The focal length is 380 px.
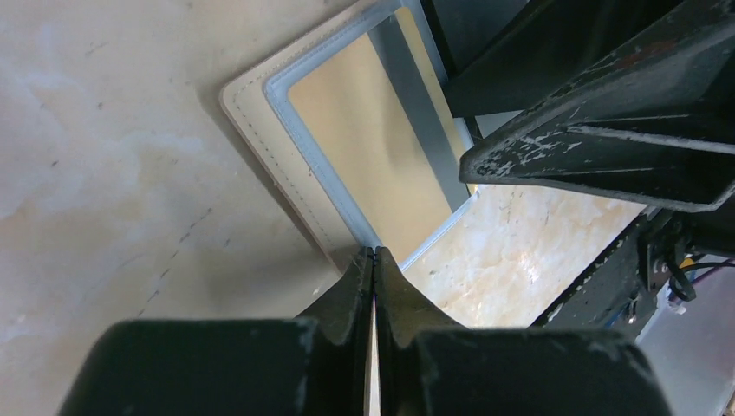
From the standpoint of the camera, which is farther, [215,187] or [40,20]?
[215,187]

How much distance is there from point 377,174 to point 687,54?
9.6 centimetres

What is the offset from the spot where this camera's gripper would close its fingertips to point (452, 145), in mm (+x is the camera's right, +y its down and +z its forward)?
(34, -47, 15)

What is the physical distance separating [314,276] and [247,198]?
0.132ft

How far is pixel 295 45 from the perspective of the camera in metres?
0.12

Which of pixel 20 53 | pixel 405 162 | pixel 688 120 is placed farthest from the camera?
pixel 405 162

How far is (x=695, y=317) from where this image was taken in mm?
459

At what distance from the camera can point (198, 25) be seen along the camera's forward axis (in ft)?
0.35

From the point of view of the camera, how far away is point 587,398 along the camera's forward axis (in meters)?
0.03

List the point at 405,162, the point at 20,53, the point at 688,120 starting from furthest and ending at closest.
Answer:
the point at 405,162 → the point at 688,120 → the point at 20,53

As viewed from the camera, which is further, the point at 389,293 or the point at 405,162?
the point at 405,162

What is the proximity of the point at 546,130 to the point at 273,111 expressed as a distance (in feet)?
0.28

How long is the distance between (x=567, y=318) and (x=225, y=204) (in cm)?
25.3

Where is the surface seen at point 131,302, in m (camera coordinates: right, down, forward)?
(-0.072, 0.028, 0.110)

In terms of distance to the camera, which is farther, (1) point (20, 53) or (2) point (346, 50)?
(2) point (346, 50)

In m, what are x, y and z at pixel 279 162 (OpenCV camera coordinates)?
(-0.031, -0.015, 0.122)

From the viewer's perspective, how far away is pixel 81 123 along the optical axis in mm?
96

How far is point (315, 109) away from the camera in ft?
0.41

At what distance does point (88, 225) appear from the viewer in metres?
0.10

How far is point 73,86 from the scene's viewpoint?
0.306 ft

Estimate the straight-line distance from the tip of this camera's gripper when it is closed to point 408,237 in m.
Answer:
0.02

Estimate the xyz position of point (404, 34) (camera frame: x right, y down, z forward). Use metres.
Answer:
(0.012, -0.065, 0.140)

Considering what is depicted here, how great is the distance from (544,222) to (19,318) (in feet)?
0.79

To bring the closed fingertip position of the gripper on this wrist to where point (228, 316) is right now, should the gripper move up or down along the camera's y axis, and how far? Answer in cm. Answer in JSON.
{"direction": "down", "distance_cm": 1.8}

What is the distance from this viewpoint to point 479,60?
0.15 metres

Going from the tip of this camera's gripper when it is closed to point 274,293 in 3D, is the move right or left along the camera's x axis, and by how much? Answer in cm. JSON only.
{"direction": "left", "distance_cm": 3.6}

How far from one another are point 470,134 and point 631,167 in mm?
65
